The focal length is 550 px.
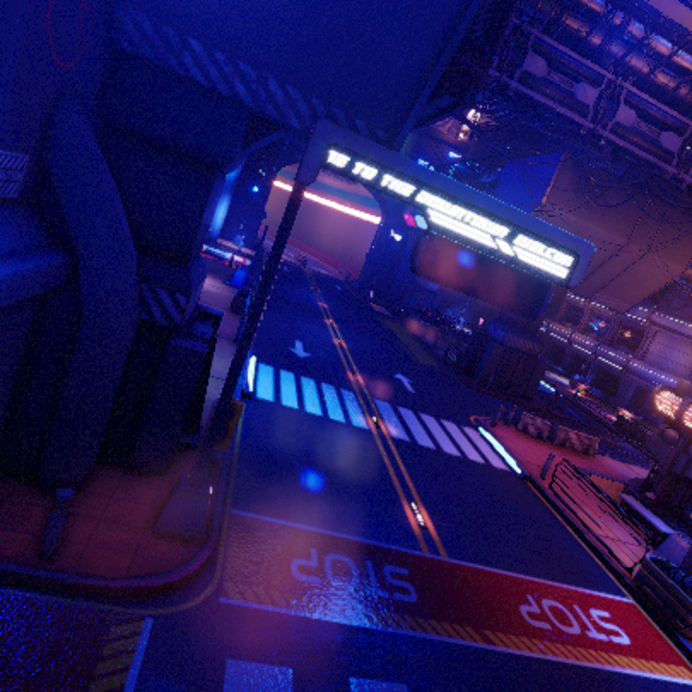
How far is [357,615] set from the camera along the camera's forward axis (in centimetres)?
945

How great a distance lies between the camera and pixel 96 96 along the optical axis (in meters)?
9.72

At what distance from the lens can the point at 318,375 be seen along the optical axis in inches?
905

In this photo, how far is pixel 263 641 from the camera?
27.1 ft

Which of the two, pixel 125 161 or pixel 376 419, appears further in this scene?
pixel 376 419

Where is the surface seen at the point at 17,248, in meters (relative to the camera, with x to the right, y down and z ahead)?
(-4.22, -1.26, 7.63)

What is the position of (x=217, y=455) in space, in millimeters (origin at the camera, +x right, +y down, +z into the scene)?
(-2341, 2062, 10543)

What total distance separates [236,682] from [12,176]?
7.36 meters

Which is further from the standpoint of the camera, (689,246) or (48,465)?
(689,246)

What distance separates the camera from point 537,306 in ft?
31.5

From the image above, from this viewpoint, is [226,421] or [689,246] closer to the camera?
[226,421]

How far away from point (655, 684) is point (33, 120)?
47.5ft

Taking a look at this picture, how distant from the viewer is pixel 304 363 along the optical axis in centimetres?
2402

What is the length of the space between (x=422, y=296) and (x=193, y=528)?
51.0 meters

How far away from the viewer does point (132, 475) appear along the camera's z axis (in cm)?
1095

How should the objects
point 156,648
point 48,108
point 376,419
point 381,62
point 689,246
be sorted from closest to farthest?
point 156,648, point 48,108, point 381,62, point 376,419, point 689,246

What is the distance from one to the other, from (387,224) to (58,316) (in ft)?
178

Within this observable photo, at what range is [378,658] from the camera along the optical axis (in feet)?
28.3

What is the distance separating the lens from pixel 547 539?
49.9 feet

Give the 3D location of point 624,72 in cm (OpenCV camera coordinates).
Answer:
(1271, -1239, 2379)

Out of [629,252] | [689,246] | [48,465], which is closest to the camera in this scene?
[48,465]

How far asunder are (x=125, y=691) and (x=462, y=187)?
8.45 metres

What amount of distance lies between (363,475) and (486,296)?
7.40 meters
